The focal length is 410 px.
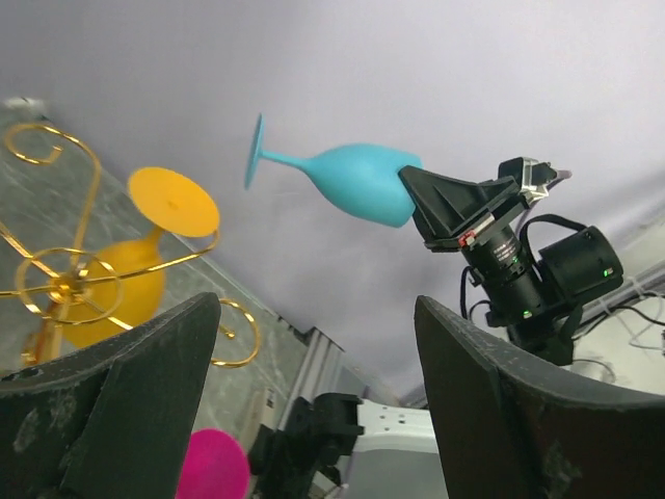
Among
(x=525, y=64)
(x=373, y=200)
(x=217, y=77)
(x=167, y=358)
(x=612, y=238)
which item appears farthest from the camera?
(x=612, y=238)

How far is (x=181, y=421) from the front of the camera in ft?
0.382

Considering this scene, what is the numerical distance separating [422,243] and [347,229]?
0.145 meters

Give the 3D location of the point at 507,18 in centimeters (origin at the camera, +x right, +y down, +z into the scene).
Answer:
(26.6, -35.3, 60.6)

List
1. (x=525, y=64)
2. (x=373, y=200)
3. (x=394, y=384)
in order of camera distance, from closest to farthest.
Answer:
(x=373, y=200), (x=525, y=64), (x=394, y=384)

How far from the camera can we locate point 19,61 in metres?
0.747

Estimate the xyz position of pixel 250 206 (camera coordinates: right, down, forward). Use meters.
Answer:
(-0.158, -0.090, 0.801)

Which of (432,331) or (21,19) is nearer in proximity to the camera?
(432,331)

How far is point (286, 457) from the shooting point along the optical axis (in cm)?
62.0

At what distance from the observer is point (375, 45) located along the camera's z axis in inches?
25.25

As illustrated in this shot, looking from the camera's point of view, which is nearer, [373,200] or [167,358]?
[167,358]

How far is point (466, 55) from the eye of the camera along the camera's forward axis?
63.3 cm

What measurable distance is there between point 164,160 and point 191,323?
757 millimetres

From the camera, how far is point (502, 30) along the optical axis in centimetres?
61.4

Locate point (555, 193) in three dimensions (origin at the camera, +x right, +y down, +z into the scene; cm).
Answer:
(39.9, -10.4, 71.8)

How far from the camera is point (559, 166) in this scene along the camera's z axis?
698 mm

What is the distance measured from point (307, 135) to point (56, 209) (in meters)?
0.429

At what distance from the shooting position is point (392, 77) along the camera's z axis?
0.659m

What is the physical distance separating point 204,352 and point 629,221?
0.847 meters

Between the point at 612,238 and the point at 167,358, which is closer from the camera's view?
the point at 167,358

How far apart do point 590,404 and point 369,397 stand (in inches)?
35.19

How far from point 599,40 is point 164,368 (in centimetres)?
76.4

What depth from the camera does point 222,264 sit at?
87.5cm
